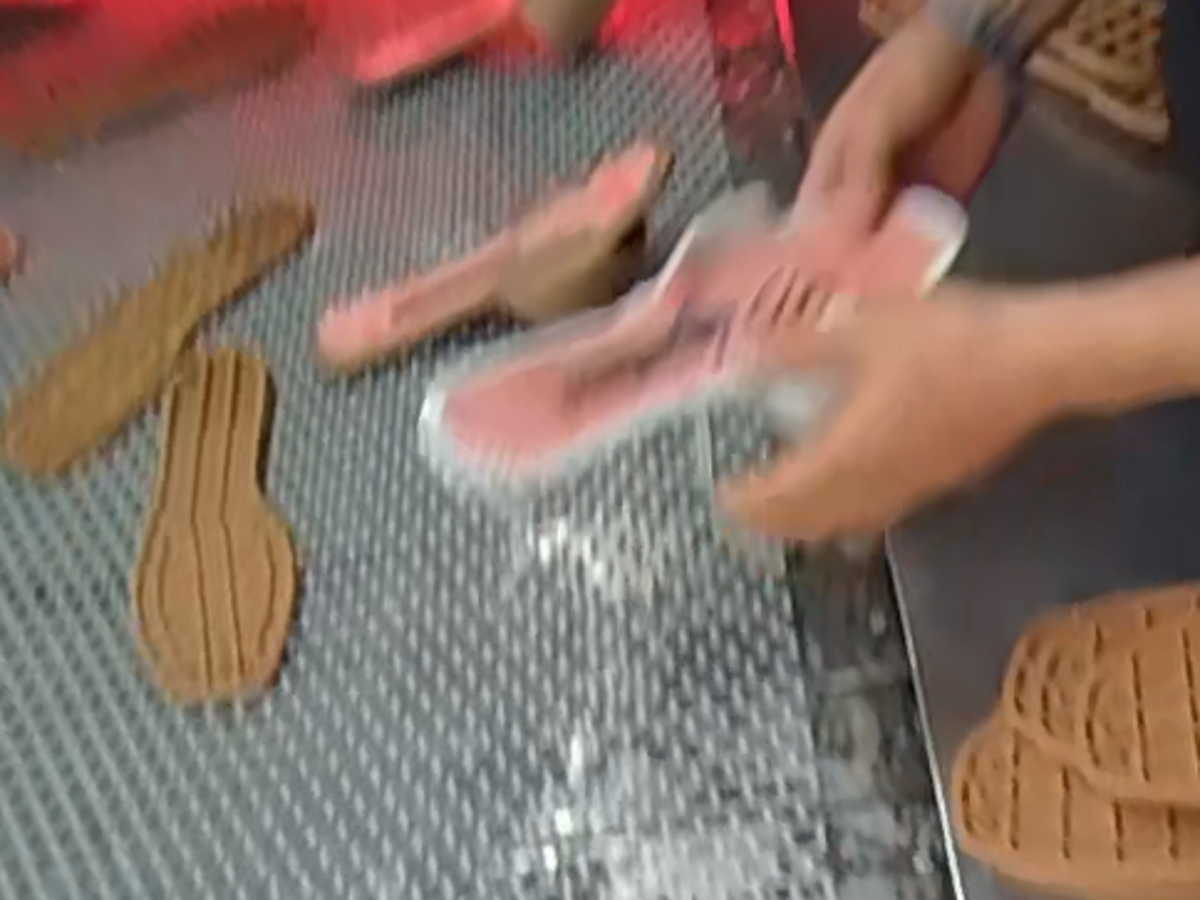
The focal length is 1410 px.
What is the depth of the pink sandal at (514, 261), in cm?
83.4
